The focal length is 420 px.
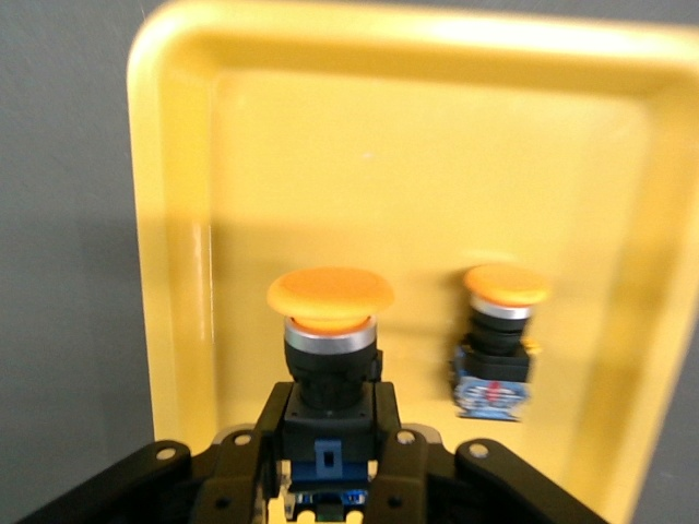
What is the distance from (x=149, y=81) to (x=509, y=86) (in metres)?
0.161

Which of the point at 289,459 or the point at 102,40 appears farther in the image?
the point at 102,40

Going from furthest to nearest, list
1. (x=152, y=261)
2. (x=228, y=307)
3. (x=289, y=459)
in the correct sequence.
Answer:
(x=228, y=307) > (x=152, y=261) > (x=289, y=459)

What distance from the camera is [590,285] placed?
0.229 meters

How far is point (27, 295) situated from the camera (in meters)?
0.250

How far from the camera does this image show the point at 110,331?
10.01 inches

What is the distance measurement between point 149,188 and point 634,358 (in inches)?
9.99

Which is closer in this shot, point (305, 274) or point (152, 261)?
point (305, 274)

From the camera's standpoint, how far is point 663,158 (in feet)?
0.657

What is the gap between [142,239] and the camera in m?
0.198

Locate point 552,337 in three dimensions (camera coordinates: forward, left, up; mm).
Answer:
(240, -114, -42)

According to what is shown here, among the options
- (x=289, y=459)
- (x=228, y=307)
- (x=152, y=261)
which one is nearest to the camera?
(x=289, y=459)

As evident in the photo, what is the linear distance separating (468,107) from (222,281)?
160mm

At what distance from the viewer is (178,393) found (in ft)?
0.736

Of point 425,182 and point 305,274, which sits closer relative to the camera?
point 305,274

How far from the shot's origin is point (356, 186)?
22.0 cm

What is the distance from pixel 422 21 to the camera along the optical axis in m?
0.168

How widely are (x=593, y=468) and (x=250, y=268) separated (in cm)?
22.8

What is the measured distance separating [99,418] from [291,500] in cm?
20.8

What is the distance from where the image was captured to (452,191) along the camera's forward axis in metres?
0.219

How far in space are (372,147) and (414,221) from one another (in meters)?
0.044

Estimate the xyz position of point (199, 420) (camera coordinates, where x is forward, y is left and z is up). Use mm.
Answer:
(247, 90, -93)

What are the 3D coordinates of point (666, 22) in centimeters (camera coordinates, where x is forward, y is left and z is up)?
(19.5, -14.6, 11.2)
